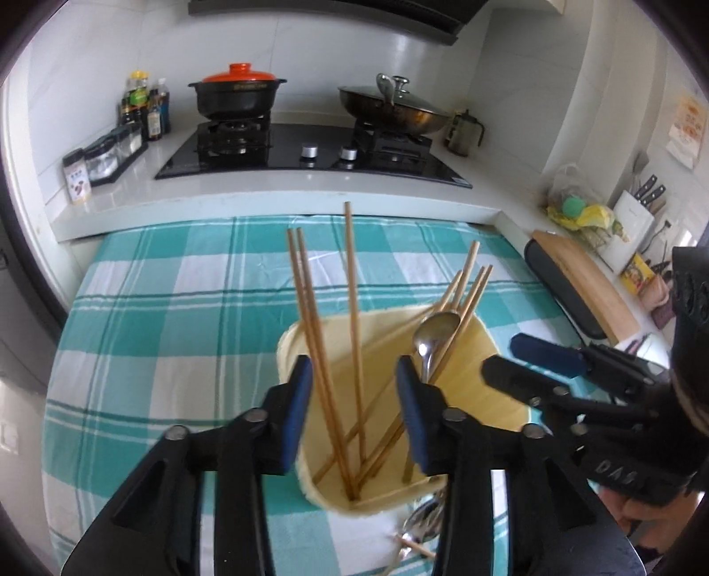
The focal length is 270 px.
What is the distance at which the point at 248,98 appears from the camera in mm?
473

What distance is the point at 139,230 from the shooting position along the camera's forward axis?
1.226 feet

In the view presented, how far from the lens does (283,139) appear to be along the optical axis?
0.62m

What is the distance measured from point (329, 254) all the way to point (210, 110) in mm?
476

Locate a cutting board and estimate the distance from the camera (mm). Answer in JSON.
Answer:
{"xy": [585, 284], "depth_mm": 401}

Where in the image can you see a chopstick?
[412, 546]

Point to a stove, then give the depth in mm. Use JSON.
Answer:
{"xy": [310, 151], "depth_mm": 519}

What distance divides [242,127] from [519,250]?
71.3 cm

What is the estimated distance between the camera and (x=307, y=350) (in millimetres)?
178

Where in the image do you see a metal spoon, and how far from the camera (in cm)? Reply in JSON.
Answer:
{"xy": [434, 330], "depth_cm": 17.6}

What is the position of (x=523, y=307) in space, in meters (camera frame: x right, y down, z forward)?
(0.315, 0.026, 0.432)

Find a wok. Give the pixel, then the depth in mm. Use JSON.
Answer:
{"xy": [394, 107], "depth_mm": 516}

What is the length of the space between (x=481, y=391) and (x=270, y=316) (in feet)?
0.82

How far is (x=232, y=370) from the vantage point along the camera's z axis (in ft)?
0.87

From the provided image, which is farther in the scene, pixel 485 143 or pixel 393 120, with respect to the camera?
pixel 485 143

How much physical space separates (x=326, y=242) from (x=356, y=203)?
108 mm

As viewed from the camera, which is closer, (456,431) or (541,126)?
(456,431)

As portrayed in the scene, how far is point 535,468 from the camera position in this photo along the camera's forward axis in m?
0.05

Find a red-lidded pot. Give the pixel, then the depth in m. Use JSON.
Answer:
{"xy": [237, 91], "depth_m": 0.443}

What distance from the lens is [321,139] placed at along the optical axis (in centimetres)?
66.0

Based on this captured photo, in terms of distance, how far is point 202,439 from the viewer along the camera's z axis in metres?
0.07

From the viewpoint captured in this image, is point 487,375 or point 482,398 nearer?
point 487,375

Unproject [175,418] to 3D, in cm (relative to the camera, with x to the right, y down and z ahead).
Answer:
(-17.8, 12.7, 21.3)
